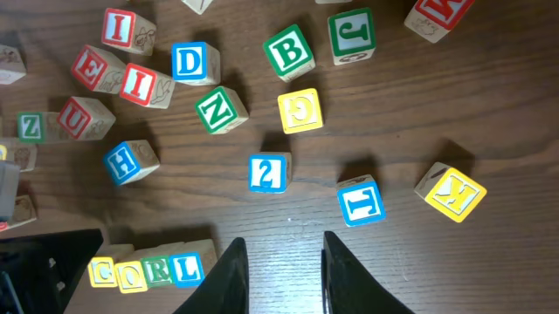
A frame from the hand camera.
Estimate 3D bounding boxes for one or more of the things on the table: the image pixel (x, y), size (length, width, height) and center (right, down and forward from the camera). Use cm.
- blue letter block: [193, 63], [3.3, 3.3, 3.1], [-6.7, -7.7, 24.2] cm
- red letter block: [128, 31], [3.4, 3.2, 3.1], [-13.2, -10.9, 25.1] cm
- red letter block: [84, 119], [3.4, 3.3, 3.1], [-17.9, -3.7, 26.7] cm

